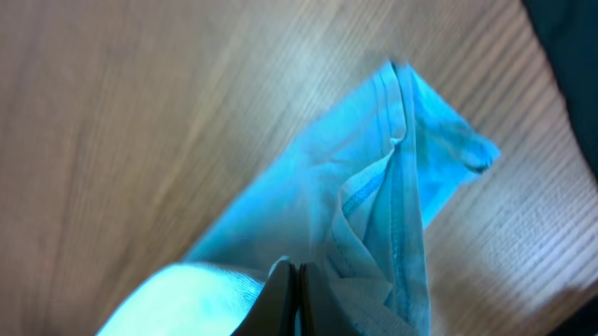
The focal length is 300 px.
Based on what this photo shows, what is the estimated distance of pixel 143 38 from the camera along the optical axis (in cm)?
28.8

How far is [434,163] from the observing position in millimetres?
239

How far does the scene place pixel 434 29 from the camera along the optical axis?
0.228 m

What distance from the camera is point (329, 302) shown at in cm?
6.5

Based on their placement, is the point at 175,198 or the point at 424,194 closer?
the point at 424,194

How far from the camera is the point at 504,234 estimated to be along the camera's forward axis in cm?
24.6

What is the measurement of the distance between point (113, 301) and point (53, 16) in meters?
0.330

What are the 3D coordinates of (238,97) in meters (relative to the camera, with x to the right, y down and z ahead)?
(-0.053, -0.063, 0.277)

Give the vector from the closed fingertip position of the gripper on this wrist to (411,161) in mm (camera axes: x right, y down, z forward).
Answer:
(93, -39, 148)

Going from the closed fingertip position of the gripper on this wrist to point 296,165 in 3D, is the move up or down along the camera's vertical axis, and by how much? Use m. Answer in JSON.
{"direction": "up", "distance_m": 0.036}

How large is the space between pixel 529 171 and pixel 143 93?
348mm

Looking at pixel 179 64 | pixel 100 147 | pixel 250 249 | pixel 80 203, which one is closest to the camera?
pixel 179 64

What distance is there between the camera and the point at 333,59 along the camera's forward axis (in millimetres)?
250

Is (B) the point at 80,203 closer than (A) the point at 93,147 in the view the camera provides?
No

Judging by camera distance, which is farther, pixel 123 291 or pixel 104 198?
pixel 123 291

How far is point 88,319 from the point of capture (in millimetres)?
391

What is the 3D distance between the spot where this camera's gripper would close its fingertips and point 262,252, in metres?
0.217

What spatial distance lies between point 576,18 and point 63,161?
48.8 centimetres

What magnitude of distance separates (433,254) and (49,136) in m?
0.425

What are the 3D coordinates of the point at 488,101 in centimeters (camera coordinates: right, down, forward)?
(14.6, -5.0, 22.9)

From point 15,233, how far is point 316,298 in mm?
495

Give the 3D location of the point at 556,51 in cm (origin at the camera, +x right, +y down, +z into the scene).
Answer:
(18.2, -8.1, 21.0)

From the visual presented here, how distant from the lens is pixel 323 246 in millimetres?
275

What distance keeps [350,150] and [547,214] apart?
161mm

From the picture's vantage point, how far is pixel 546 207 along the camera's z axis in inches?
9.24

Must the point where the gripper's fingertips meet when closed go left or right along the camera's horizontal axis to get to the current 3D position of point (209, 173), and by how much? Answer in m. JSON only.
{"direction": "left", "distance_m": 0.086}

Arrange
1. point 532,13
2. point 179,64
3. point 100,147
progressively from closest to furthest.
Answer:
point 532,13 < point 179,64 < point 100,147
